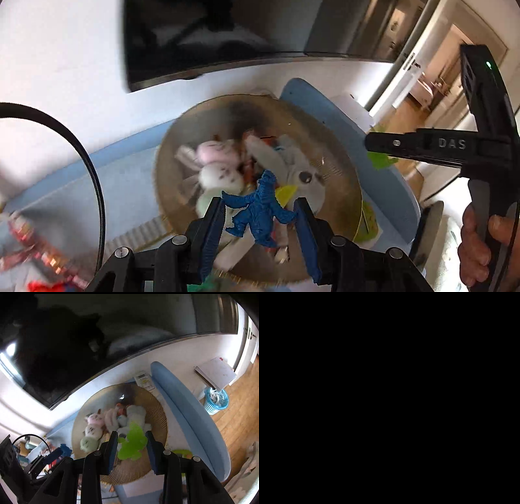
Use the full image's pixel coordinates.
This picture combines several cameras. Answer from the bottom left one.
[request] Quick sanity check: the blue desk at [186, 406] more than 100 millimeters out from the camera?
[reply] yes
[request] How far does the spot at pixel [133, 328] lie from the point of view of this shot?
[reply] 152 millimeters
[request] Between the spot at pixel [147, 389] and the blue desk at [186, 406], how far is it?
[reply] 146 millimeters
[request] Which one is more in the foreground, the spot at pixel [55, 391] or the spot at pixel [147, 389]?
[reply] the spot at pixel [55, 391]
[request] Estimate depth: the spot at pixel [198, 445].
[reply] 211 millimeters
